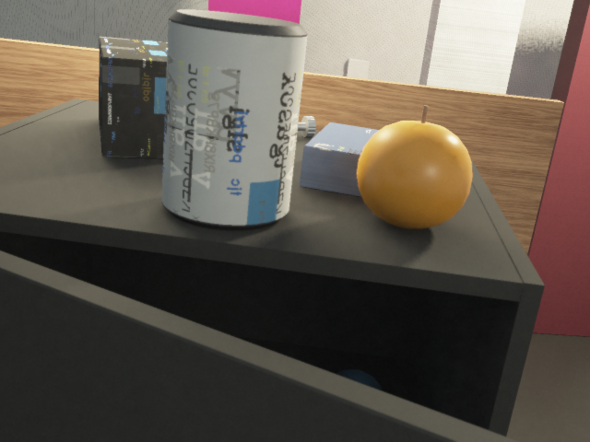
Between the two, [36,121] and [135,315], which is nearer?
[135,315]

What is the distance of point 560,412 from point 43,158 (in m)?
2.084

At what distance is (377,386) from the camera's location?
0.559 metres

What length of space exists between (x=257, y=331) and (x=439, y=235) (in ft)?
1.163

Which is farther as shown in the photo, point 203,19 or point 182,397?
point 203,19

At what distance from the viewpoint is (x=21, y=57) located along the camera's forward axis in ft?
3.096

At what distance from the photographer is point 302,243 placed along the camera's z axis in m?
0.359

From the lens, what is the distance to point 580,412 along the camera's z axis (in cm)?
214.5

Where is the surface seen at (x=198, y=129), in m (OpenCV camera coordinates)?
(-0.049, -0.047, 0.345)

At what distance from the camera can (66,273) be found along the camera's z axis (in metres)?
0.653

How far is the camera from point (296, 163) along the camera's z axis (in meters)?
0.512

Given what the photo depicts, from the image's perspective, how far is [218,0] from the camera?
241.1 cm

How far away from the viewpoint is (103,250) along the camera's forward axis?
0.694 meters

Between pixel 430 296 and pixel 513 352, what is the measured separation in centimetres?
30.1

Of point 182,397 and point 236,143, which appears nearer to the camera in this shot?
point 182,397

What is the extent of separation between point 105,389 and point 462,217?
24.9cm

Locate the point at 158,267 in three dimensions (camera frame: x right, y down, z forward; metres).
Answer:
(-0.141, 0.048, 0.694)
